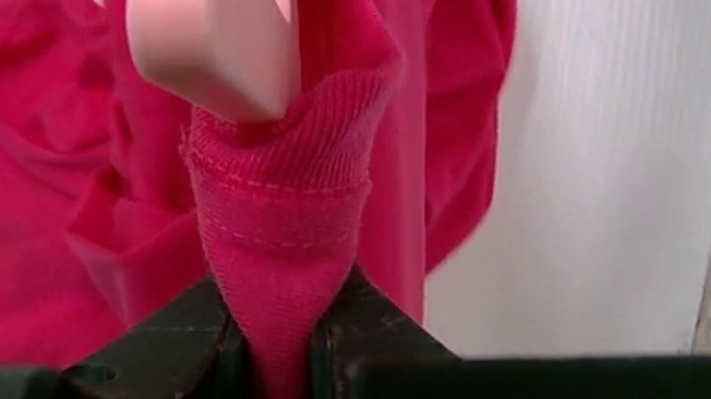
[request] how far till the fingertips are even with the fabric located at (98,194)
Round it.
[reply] 0.11 meters along the approach axis.
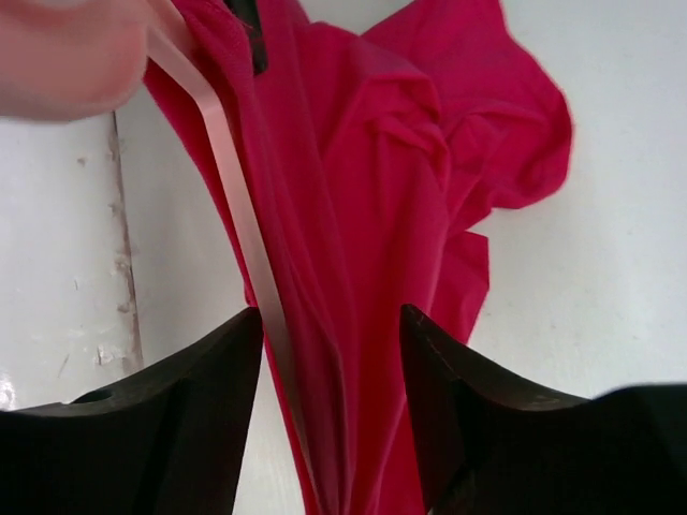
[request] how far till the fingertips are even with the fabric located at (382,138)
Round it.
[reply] 0.17 meters along the approach axis.
